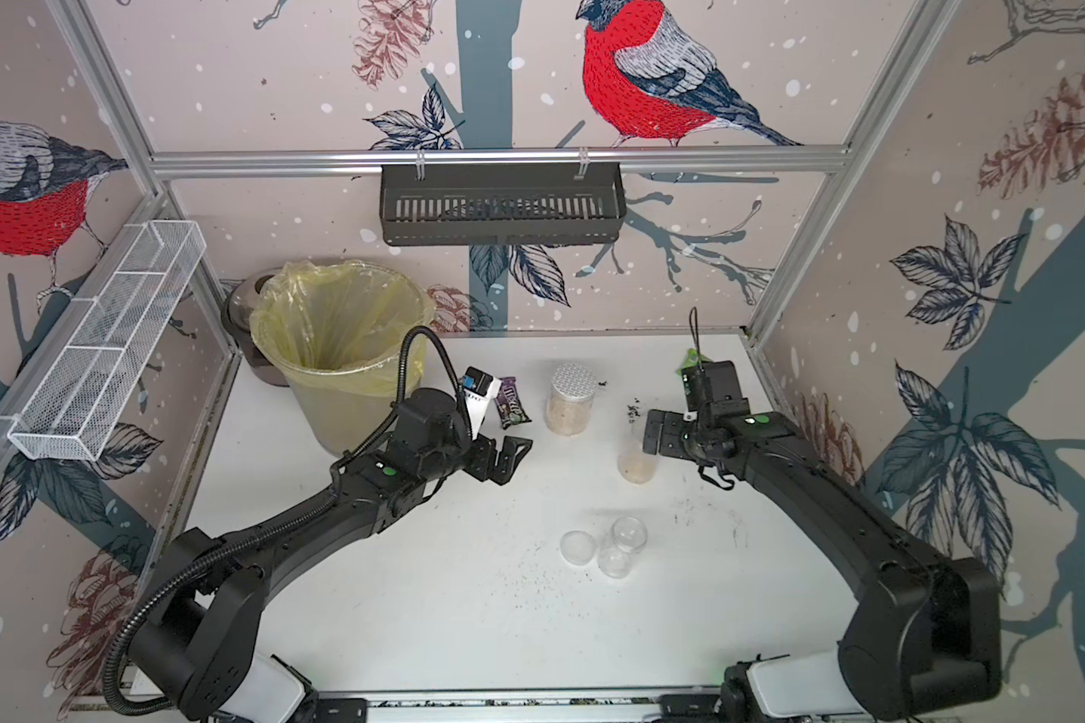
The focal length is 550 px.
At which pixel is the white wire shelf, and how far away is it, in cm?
(150, 263), 92.1 cm
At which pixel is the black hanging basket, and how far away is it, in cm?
(442, 208), 108.4 cm
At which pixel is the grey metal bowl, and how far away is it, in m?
(236, 310), 1.053 m
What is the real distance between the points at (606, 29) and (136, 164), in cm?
79.6
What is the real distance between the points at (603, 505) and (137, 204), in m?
0.97
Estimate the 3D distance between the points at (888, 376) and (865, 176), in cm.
36.4
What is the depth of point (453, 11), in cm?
81.6
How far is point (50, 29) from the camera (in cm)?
76.4
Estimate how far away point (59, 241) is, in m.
0.77
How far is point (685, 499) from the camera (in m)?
0.97
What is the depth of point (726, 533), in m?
0.93
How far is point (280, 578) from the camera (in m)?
0.48
